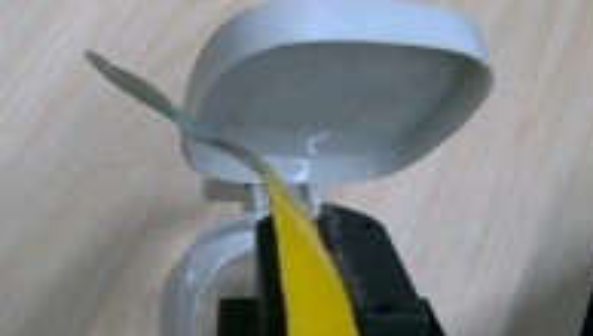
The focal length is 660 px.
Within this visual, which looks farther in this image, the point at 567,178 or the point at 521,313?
the point at 567,178

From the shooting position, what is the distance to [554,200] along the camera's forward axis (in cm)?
37.4

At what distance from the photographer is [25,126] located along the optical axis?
0.29 meters

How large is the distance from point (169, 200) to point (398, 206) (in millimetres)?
117

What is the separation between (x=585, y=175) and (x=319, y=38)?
0.30 metres

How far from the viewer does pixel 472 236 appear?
348 millimetres

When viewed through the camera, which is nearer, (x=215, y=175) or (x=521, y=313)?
(x=215, y=175)

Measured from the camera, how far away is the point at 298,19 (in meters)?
0.14

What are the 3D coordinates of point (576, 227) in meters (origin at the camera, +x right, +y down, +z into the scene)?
(0.153, 0.033, 0.372)

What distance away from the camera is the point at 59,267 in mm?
277

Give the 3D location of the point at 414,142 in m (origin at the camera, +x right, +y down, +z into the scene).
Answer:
(0.034, -0.007, 0.197)

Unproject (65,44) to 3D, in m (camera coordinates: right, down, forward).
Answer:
(-0.111, -0.059, 0.315)

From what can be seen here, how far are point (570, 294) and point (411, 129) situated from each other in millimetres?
210

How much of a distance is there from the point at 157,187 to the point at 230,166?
11.8cm

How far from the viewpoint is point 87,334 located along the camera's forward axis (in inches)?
10.65

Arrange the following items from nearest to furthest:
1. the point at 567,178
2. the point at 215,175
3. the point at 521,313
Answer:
1. the point at 215,175
2. the point at 521,313
3. the point at 567,178

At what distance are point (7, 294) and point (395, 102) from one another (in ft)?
0.60

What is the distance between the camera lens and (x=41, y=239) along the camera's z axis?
27.9cm

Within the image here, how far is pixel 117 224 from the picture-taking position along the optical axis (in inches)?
11.49

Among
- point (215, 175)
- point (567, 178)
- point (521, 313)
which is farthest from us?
point (567, 178)

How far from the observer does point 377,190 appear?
1.115 ft

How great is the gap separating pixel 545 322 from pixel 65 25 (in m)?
0.28
